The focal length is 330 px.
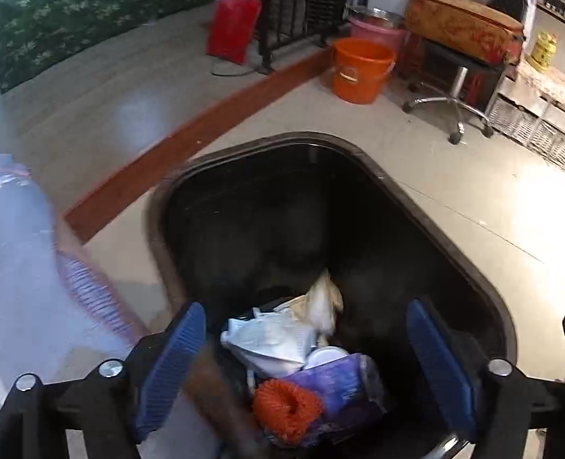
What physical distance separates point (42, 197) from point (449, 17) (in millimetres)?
1415

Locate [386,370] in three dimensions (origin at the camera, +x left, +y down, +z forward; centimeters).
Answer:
(-12.2, 17.2, 35.7)

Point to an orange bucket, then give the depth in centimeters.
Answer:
[361,70], 130.4 centimeters

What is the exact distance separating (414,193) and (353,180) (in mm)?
902

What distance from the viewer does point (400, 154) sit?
1.236m

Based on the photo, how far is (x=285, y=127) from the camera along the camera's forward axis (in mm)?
1304

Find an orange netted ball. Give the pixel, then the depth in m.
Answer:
(286, 407), 0.340 m

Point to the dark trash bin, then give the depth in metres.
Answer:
[359,222], 0.320 metres

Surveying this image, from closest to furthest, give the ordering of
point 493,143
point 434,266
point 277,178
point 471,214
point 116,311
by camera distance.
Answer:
point 116,311
point 434,266
point 277,178
point 471,214
point 493,143

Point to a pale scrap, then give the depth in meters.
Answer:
[324, 300], 0.450 meters

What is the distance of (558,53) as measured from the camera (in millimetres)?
1099

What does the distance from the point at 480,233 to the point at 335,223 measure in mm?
910

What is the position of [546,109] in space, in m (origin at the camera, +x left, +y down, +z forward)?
(-1.306, -0.589, 1.164)

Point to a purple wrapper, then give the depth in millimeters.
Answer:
[343, 391], 358 millimeters

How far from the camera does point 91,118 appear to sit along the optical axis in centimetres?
110.1

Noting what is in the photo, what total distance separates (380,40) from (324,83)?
0.372 meters

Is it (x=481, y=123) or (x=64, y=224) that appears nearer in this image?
(x=64, y=224)

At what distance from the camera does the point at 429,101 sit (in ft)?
4.653

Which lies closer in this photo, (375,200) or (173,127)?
(375,200)

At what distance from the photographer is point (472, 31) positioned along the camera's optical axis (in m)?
0.948

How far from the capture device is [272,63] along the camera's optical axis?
1.377 meters

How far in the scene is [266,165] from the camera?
0.314 metres
